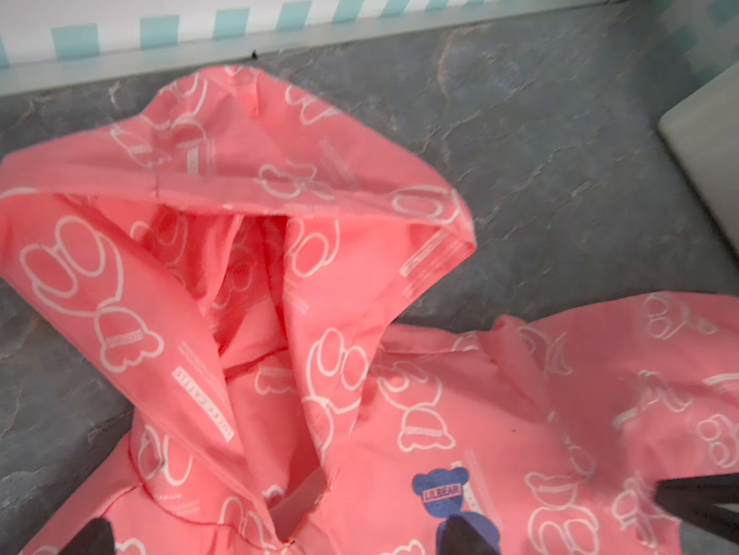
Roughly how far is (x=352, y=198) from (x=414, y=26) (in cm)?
29.6

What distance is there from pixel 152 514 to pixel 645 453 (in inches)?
12.98

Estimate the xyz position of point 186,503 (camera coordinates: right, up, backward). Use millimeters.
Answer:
(-86, -100, -189)

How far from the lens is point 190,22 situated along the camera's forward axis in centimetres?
31.4

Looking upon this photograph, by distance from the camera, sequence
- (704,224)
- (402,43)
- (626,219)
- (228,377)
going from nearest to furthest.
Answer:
(228,377) < (402,43) < (626,219) < (704,224)

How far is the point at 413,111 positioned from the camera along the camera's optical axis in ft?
1.289

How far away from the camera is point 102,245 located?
6.54 inches

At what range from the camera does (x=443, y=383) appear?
27.9 cm

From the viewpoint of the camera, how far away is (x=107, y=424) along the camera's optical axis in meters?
0.199

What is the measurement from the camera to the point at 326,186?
22.3cm

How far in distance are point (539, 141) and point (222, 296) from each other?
0.350 metres

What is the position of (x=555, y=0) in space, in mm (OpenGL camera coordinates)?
(206, 303, -590)

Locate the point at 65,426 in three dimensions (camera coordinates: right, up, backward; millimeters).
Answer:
(-152, -70, -189)

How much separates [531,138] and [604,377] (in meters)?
0.211

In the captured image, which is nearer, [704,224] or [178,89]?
[178,89]

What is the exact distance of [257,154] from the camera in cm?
23.0

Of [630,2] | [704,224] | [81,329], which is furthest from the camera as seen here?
[630,2]

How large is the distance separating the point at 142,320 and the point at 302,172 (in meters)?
0.109

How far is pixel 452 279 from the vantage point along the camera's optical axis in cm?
35.0

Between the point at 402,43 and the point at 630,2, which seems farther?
the point at 630,2

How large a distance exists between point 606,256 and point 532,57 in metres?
0.209

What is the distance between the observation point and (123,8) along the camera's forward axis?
0.896ft

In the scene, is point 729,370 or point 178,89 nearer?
point 178,89
